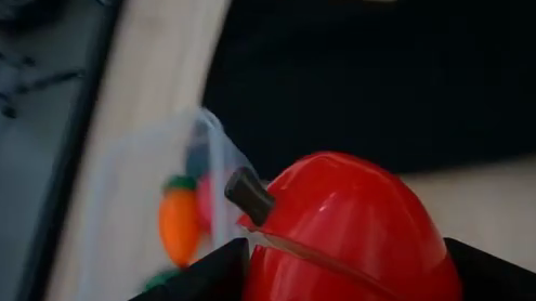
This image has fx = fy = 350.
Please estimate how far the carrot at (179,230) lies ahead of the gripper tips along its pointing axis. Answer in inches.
Roughly 5.7 inches.

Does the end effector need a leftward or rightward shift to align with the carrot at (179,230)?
From what I can see, left.

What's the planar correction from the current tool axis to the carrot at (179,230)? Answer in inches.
You'd move 4.4 inches to the left and 2.3 inches down.

